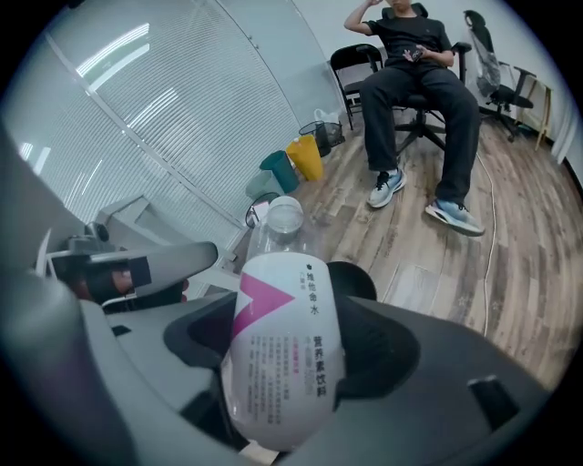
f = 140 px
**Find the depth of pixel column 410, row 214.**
Around 21.9 inches

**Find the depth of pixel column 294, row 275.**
Around 2.8 inches

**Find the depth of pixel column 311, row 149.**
Around 31.4 inches

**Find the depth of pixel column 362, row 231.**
Around 25.3 inches

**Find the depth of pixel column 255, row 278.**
Around 2.9 inches

